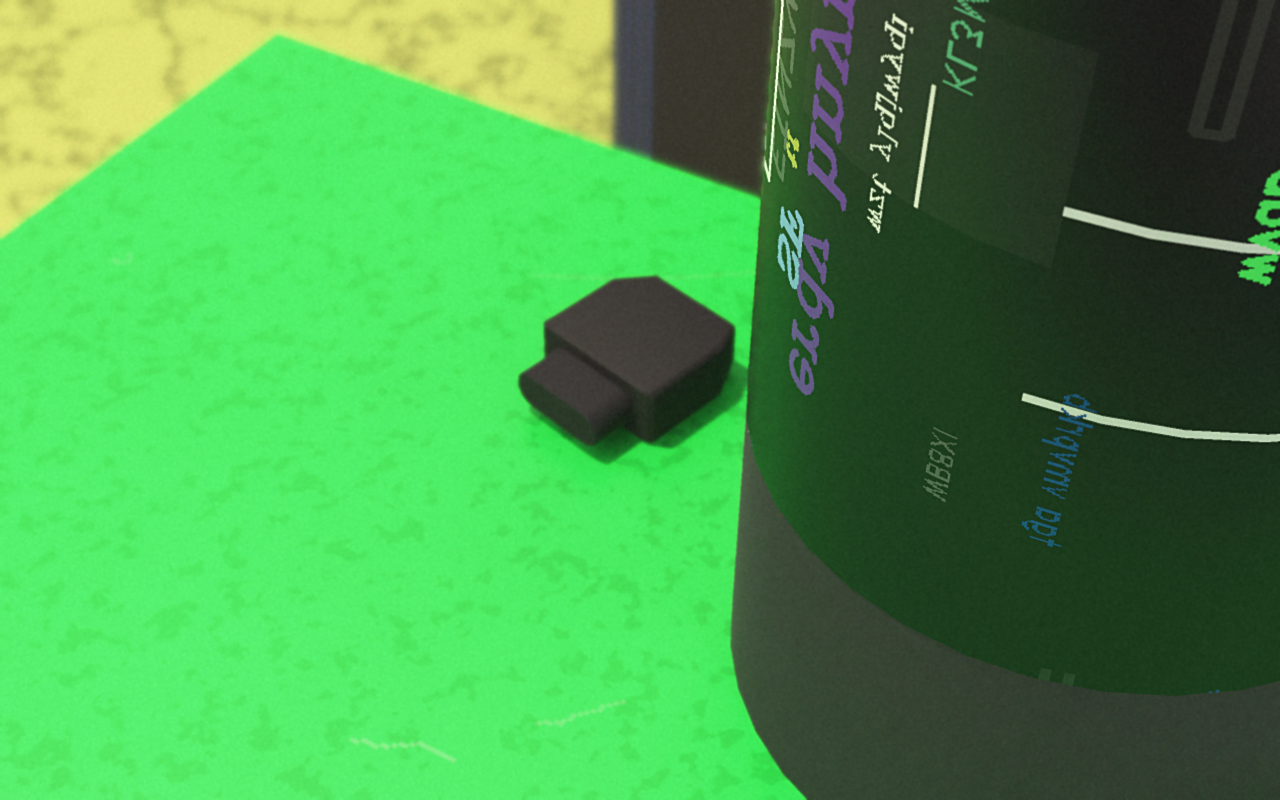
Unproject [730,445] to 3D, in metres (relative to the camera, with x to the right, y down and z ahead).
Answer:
(0.013, 0.006, 0.246)

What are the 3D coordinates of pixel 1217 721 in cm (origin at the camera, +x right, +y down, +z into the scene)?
(5.6, 3.1, 17.0)

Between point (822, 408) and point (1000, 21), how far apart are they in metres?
0.049

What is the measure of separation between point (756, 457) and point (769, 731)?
3.8cm

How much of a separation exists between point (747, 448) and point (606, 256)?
8.9 cm

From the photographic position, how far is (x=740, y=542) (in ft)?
0.671

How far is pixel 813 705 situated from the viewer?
0.193 m

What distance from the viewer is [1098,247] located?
0.133 m

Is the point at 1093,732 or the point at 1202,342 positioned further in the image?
the point at 1093,732

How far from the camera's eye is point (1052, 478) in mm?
150

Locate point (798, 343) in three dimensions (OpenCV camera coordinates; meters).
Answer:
(0.015, -0.005, 0.166)

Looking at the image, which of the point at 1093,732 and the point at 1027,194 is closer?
the point at 1027,194

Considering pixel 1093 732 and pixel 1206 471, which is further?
pixel 1093 732

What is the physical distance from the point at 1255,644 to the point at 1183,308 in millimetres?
43

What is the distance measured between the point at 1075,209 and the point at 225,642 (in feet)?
0.427

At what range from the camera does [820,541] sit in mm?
177

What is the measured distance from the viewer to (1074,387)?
0.143 m

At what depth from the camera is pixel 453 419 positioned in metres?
0.250

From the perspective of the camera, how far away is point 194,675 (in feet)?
0.710

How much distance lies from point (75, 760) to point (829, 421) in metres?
0.102

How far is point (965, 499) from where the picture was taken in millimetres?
157
